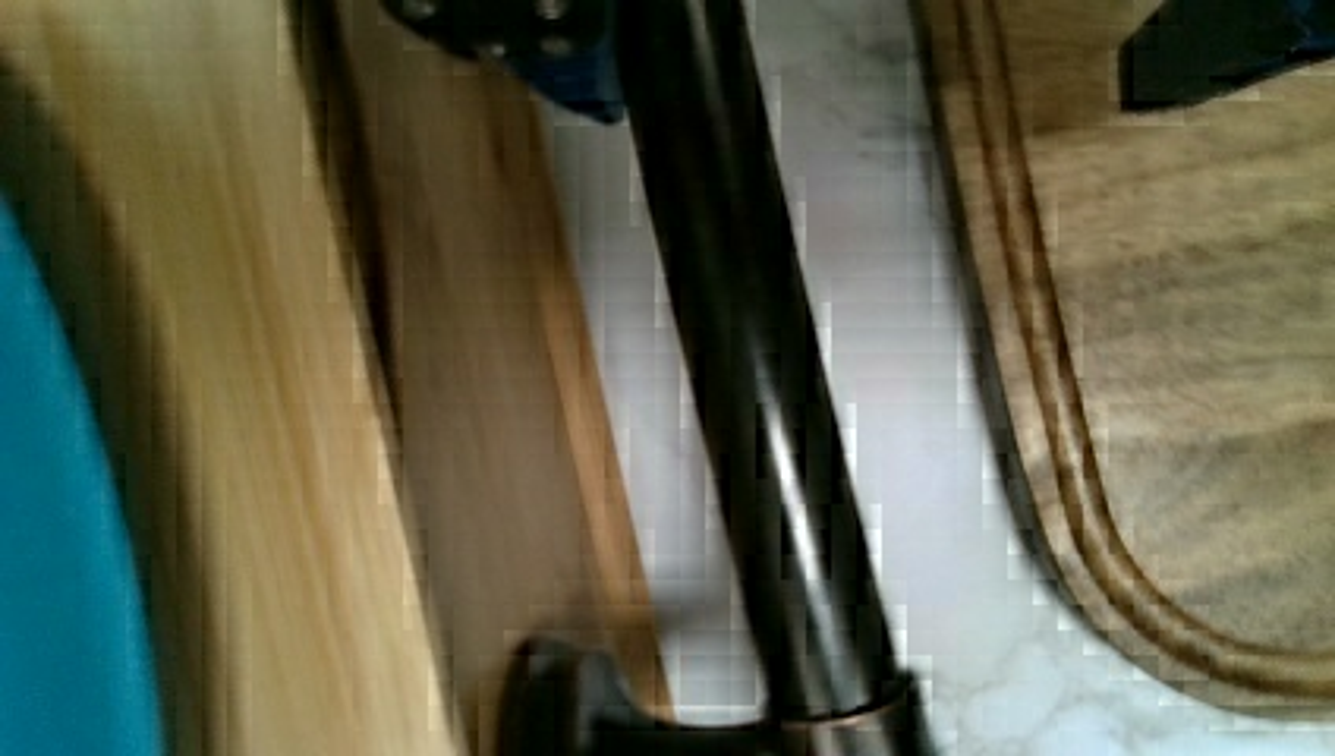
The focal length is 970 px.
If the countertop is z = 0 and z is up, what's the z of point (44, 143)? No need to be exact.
Its height is 5 inches.
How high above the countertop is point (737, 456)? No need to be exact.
Its height is 3 inches.
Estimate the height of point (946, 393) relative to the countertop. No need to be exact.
Its height is 0 inches.
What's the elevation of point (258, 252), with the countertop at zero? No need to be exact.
It's 5 inches up.
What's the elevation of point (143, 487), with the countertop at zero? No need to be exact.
Its height is 5 inches.
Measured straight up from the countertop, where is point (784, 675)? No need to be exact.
It's 3 inches up.
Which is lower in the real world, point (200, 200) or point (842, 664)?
Point (842, 664) is lower.
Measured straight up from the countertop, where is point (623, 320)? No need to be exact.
Its height is 0 inches.
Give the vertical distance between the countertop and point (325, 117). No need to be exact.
It's 5 inches up.
